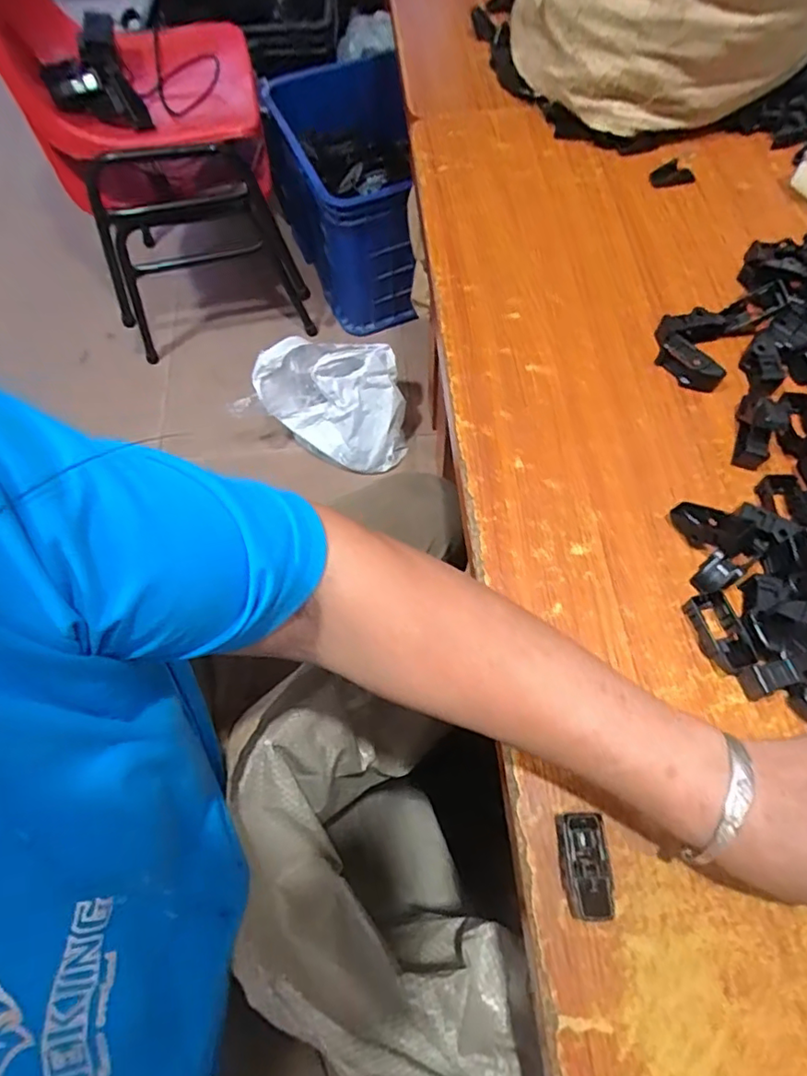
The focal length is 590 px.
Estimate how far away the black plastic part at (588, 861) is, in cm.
31.4
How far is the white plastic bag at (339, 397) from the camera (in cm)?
106.2
